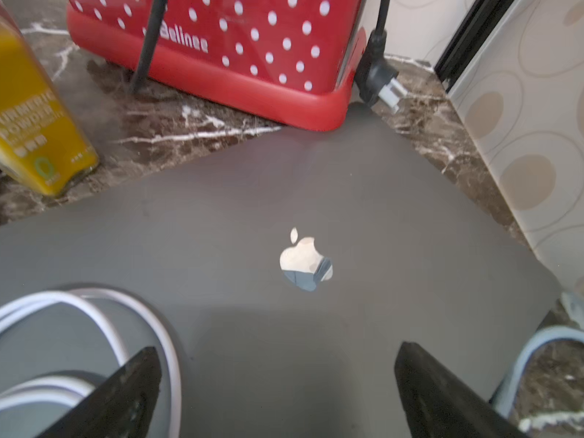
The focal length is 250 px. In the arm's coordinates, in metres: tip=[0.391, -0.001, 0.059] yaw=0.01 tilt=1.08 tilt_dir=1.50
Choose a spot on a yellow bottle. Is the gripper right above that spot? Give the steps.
Yellow bottle: at (6, 106)
Going straight down, the gripper lands at: (271, 367)
Error right in the image ≈ -0.138 m
Error up in the image ≈ 0.095 m
Image right, in the arm's axes = (cos(yaw), sin(yaw)) = (cos(0.01), sin(0.01)) = (1.000, 0.010)
Image up, in the arm's axes = (-sin(yaw), cos(yaw)) = (-0.010, 1.000)
Move = error right × image right + error up × image up = -0.138 × (1.000, 0.010) + 0.095 × (-0.010, 1.000) = (-0.139, 0.094) m
New position = tip + move = (0.391, -0.001) + (-0.139, 0.094) = (0.252, 0.093) m
Distance to move = √((-0.139)² + 0.094²) = 0.168 m
Lined up (within 0.02 m)? 0.168 ≥ 0.02, so no
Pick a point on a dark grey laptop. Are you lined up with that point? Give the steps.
Dark grey laptop: at (272, 189)
Going straight down, the gripper lands at: (271, 367)
Error right in the image ≈ -0.003 m
Error up in the image ≈ 0.105 m
Image right, in the arm's axes = (cos(yaw), sin(yaw)) = (cos(0.01), sin(0.01)) = (1.000, 0.010)
Image up, in the arm's axes = (-sin(yaw), cos(yaw)) = (-0.010, 1.000)
Move = error right × image right + error up × image up = -0.003 × (1.000, 0.010) + 0.105 × (-0.010, 1.000) = (-0.004, 0.105) m
New position = tip + move = (0.391, -0.001) + (-0.004, 0.105) = (0.387, 0.104) m
Distance to move = √((-0.004)² + 0.105²) = 0.105 m
Lined up (within 0.02 m)? 0.105 ≥ 0.02, so no
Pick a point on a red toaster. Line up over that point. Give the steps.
Red toaster: at (234, 46)
Going straight down, the gripper lands at: (271, 367)
Error right in the image ≈ -0.040 m
Error up in the image ≈ 0.191 m
Image right, in the arm's axes = (cos(yaw), sin(yaw)) = (cos(0.01), sin(0.01)) = (1.000, 0.010)
Image up, in the arm's axes = (-sin(yaw), cos(yaw)) = (-0.010, 1.000)
Move = error right × image right + error up × image up = -0.040 × (1.000, 0.010) + 0.191 × (-0.010, 1.000) = (-0.042, 0.191) m
New position = tip + move = (0.391, -0.001) + (-0.042, 0.191) = (0.349, 0.190) m
Distance to move = √((-0.042)² + 0.191²) = 0.196 m
Lined up before moving (within 0.02 m)? 0.196 ≥ 0.02, so no
